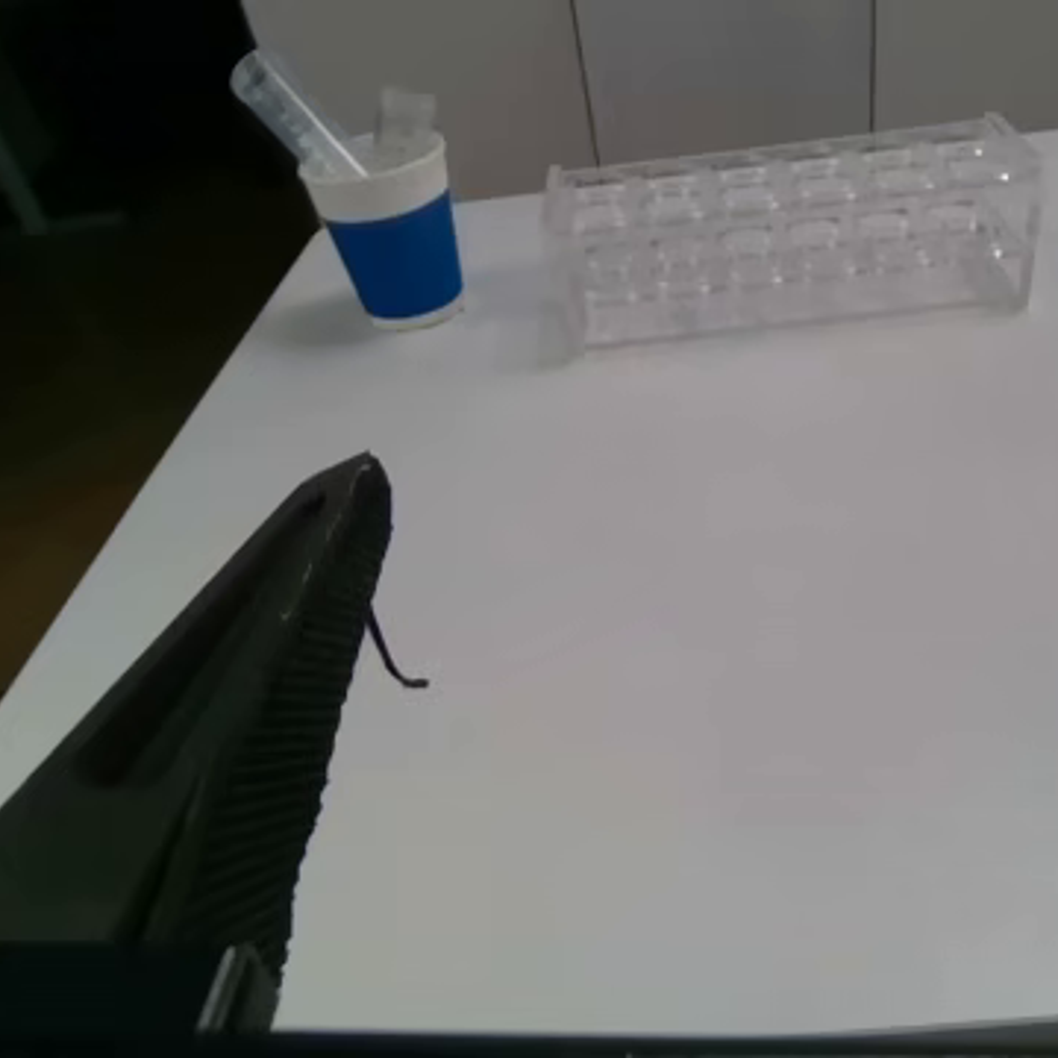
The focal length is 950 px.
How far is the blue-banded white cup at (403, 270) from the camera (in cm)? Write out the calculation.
Real size ≈ 8.6 cm
Endpoints: (376, 172), (419, 325)
Size in pixels = sqrt((419 - 376)^2 + (325 - 172)^2) = 159 px
Depth = focal length * real size / size in pixels = 950 * 8.6 / 159 = 51.4 cm
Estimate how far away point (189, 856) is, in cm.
7.1
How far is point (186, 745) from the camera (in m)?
0.077
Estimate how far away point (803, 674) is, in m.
0.316
